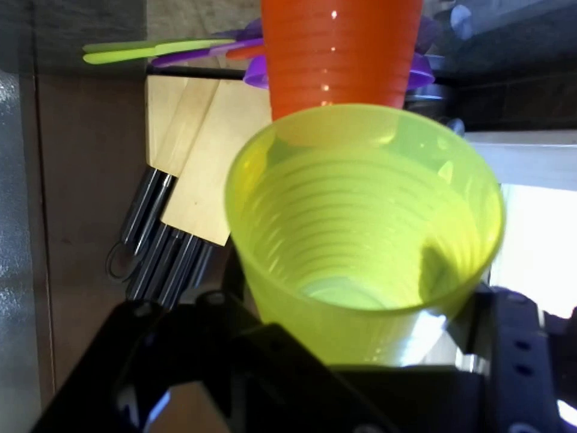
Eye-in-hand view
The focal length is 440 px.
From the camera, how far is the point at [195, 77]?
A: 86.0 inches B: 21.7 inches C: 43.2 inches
B

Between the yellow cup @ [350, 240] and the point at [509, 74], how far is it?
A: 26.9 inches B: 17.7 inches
B

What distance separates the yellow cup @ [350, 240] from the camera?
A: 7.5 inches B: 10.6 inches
A

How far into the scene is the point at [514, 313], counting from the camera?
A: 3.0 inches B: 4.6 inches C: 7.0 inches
B

